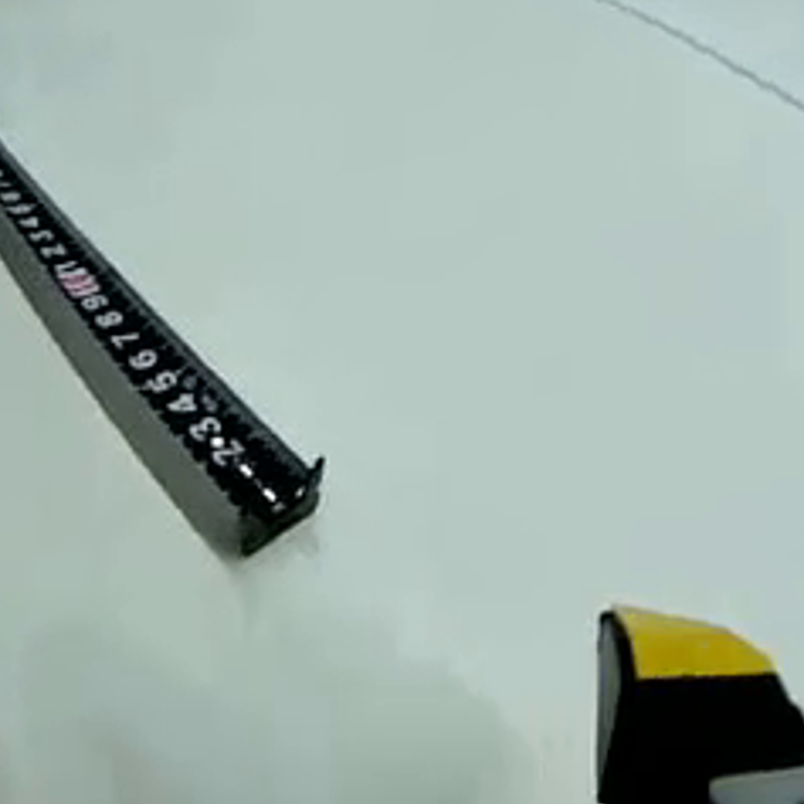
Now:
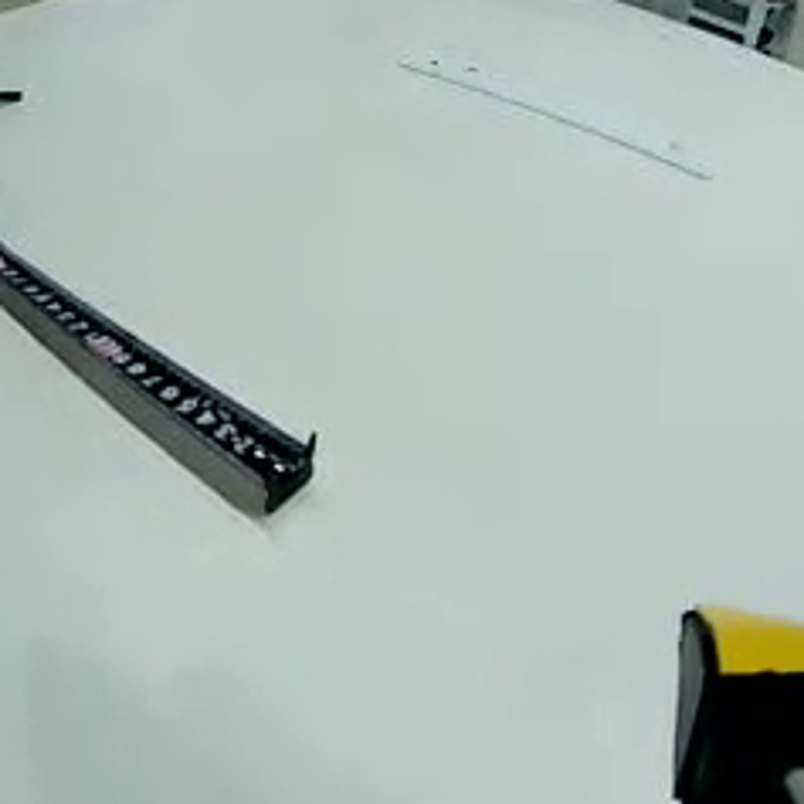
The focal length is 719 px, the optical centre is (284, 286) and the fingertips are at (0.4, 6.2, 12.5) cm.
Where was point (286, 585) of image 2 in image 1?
[260, 645]
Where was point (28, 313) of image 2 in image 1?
[2, 230]
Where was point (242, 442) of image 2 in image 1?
[226, 448]
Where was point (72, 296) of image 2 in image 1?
[56, 209]
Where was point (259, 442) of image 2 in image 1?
[249, 452]
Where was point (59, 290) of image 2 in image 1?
[43, 199]
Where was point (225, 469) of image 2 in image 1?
[200, 484]
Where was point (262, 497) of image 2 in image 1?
[241, 533]
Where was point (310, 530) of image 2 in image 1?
[299, 579]
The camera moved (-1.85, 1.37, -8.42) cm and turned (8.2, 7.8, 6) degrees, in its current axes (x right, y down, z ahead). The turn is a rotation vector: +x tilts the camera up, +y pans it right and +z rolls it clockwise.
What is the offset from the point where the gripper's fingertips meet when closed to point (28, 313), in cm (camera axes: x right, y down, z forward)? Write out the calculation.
Match in image 1: (2, 230)
Lens distortion: significant, but it mostly cancels in the depth
Corrected for the turn = (2, 230) rotated by (-8.2, -7.8, -6) degrees = (-118, 370)
Shift in x = -118 - 28 = -146 px
Pixels from centre = -118 - 284 = -402 px
Depth = (focal length * move right - pixels from centre * move ahead) / shift = (719 * (-1.85) - (-402) * (-8.42)) / (-146) = (-1330.15 - 3384.84) / (-146) = -4714.99 / (-146) = 32.3 cm
Right of the camera ~ -12.0 cm
Down from the camera ~ 1.3 cm
Offset = (right, down, depth) - fingertips = (-12.0, 1.3, 32.3) - (0.4, 6.2, 12.5) = (-12.4, -4.9, 19.8) cm
Between the fingers? no
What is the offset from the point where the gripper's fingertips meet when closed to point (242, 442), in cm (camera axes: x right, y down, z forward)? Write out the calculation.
Match in image 1: (226, 448)
Lens distortion: small
Corrected for the turn = (226, 448) rotated by (-8.2, -7.8, -6) degrees = (145, 576)
Shift in y = 576 - 442 = 134 px
Pixels from centre = 576 - 286 = 290 px
Depth = (focal length * move down - pixels from centre * move ahead) / shift = (719 * 1.37 - 290 * (-8.42)) / 134 = (985.03 - (-2441.8)) / 134 = 3426.83 / 134 = 25.6 cm
Right of the camera = (x - centre x) * depth / focal length = (242 - 284) * 25.6 / 719 = -1.5 cm
Down from the camera = (y - centre y) * depth / focal length = (442 - 286) * 25.6 / 719 = 5.6 cm
Offset = (right, down, depth) - fingertips = (-1.5, 5.6, 25.6) - (0.4, 6.2, 12.5) = (-1.9, -0.6, 13.1) cm
Between the fingers? no
